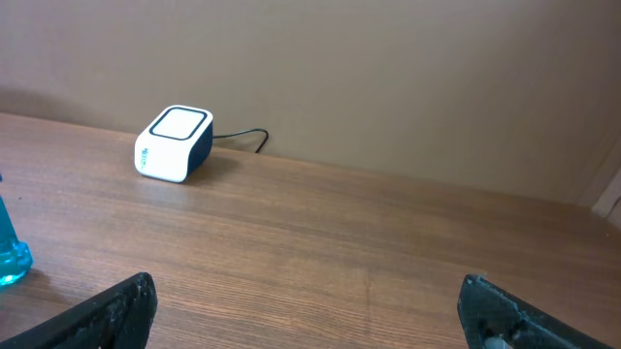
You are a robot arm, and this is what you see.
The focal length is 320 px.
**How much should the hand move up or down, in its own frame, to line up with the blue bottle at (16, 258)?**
Down 5 in

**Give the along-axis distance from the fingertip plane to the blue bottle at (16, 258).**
Approximately 6 in

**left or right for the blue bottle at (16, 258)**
Left

